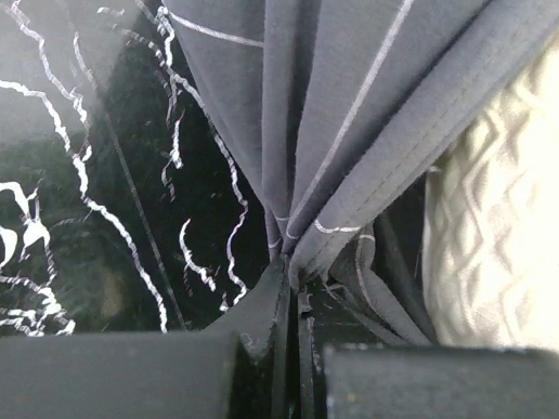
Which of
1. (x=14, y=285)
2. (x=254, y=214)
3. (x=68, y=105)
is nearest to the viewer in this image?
(x=14, y=285)

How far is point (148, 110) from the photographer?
0.237 meters

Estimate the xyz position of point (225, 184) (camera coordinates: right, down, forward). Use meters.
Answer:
(-0.031, -0.014, 0.249)

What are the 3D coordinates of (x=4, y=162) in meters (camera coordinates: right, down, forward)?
(-0.125, -0.021, 0.199)

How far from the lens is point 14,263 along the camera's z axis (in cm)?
19.0

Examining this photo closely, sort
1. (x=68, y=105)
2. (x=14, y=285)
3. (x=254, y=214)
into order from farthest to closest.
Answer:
1. (x=254, y=214)
2. (x=68, y=105)
3. (x=14, y=285)

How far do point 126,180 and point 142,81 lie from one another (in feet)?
0.193

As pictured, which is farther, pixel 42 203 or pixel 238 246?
pixel 238 246

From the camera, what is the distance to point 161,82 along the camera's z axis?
24.5 centimetres

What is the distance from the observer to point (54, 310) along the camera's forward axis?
0.193 meters

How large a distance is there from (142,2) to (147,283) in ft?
0.535

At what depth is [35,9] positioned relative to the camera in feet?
0.729

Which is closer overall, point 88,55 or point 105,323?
point 105,323

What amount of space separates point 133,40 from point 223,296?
152 mm

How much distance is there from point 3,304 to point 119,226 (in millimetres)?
58

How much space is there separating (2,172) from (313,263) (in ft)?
0.546

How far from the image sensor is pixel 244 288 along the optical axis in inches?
9.38

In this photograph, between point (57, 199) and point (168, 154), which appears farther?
point (168, 154)

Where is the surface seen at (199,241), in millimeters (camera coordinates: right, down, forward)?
(-43, 18, 233)

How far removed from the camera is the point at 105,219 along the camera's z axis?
21.3 centimetres

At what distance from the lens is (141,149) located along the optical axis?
0.230 m

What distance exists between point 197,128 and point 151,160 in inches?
1.39

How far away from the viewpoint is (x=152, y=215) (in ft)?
0.734
